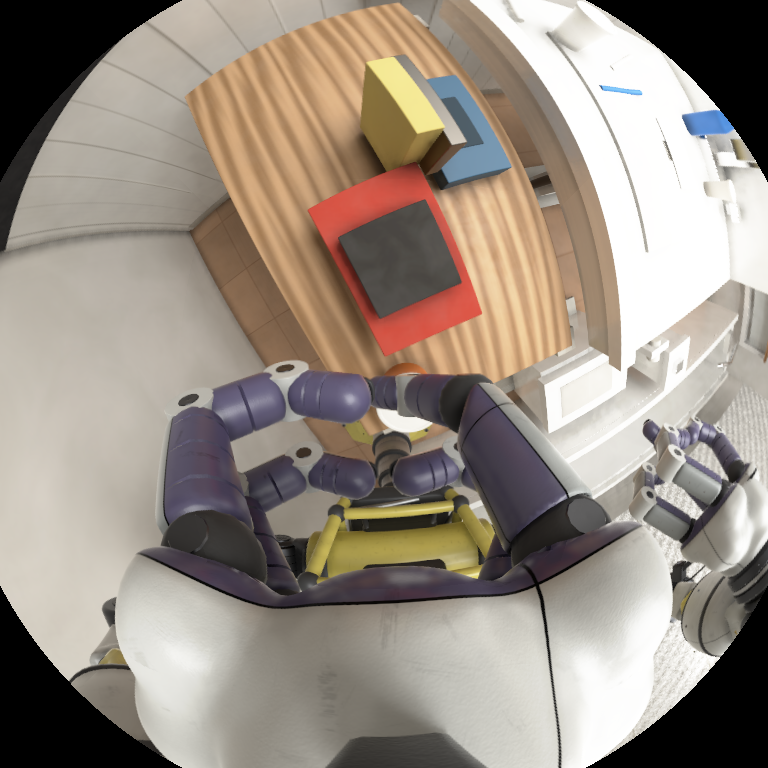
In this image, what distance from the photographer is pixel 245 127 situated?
0.255 meters

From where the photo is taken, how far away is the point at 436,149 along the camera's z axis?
0.694ft

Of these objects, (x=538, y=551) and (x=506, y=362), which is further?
(x=506, y=362)

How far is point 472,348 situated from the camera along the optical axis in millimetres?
471

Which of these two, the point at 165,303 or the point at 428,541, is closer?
the point at 428,541

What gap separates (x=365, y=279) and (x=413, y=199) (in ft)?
0.425

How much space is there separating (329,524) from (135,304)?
0.965 m

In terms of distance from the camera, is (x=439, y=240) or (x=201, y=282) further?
(x=201, y=282)

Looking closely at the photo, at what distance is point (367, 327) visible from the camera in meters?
0.447

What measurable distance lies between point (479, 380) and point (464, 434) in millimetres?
31

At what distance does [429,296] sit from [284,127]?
1.315 feet

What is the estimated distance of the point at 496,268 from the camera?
0.402 meters

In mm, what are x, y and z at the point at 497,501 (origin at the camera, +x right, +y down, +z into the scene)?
(33, 34, 65)

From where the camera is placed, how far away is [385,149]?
25.7 cm

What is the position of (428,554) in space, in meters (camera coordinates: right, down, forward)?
(0.110, 0.423, 0.547)

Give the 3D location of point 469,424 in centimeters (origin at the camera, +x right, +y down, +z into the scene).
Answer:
(3.2, 1.5, 9.2)

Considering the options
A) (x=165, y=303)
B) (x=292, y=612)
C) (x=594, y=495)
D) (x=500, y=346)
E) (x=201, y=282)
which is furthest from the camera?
(x=594, y=495)

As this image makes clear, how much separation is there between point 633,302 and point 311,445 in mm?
540

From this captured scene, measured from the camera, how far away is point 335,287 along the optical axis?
0.413 m

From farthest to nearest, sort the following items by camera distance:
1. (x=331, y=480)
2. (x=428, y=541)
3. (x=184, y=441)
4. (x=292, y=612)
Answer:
(x=428, y=541) > (x=331, y=480) > (x=184, y=441) > (x=292, y=612)

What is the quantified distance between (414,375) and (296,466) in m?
0.093

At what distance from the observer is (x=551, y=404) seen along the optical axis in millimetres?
977

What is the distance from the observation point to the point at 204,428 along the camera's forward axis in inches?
3.26
